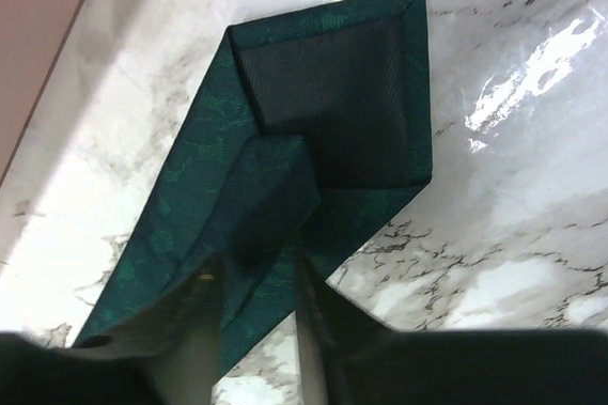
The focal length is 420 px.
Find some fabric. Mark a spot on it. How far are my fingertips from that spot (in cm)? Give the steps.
Where the fingertips would meet: pixel (257, 263), depth ≈ 14.9 cm
Fabric: pixel (331, 76), depth ≈ 13.1 cm
Ahead = object depth - fingertip depth = 13.1 - 14.9 = -1.8 cm
Right of the fingertips ≈ 2.4 cm
Down from the fingertips ≈ -6.0 cm
Straight-line distance = √(ahead² + right² + down²) = √((-1.8)² + 2.4² + (-6.0)²) = 6.7 cm
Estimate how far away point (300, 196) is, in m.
0.140
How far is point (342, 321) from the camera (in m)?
0.085
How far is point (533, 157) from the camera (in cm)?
13.0
